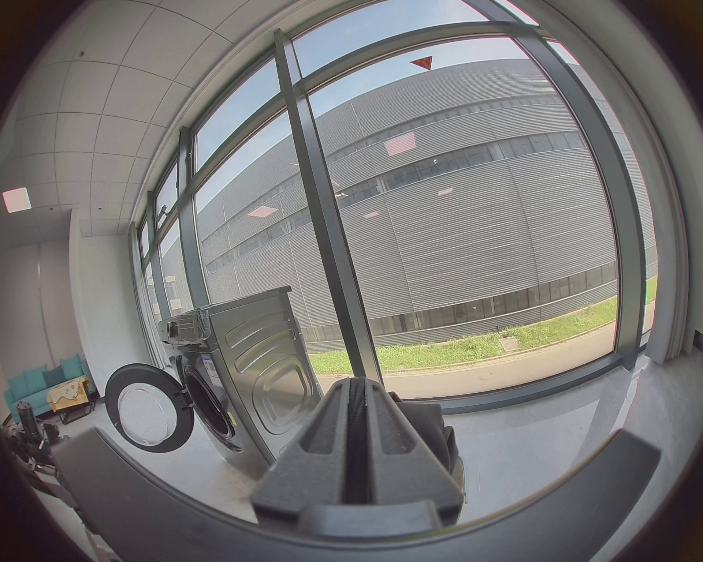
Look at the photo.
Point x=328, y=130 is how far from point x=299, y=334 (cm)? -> 104.7 cm
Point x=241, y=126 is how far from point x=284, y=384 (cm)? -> 169.7 cm
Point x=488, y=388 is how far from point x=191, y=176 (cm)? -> 291.5 cm
